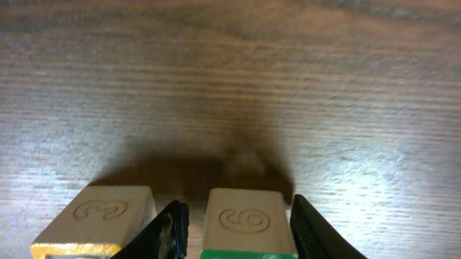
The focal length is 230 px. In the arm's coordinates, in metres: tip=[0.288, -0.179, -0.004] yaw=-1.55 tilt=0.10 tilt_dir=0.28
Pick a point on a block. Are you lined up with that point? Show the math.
Block: at (247, 234)
Where the gripper would land: (229, 202)
Offset right in the picture: about 0.007 m
Offset up in the picture: about 0.007 m (measured in the arm's xy plane; from this camera angle, the point appears below the landing spot)
Picture right, in the arm's axes = (cos(yaw), sin(yaw)) = (cos(-1.55), sin(-1.55)) = (0.021, -1.000)
Picture up, in the arm's axes = (-sin(yaw), cos(yaw)) = (1.000, 0.021)
Move = offset right * picture right + offset up * picture up = 0.007 * (0.021, -1.000) + 0.007 * (1.000, 0.021) = (0.007, -0.007) m
Goal = tip + move = (0.288, -0.179) + (0.007, -0.007) = (0.295, -0.186) m
Length of the move = sqrt(0.007^2 + (-0.007)^2) = 0.010 m
Lined up (within 0.02 m)? 0.010 < 0.02, so yes
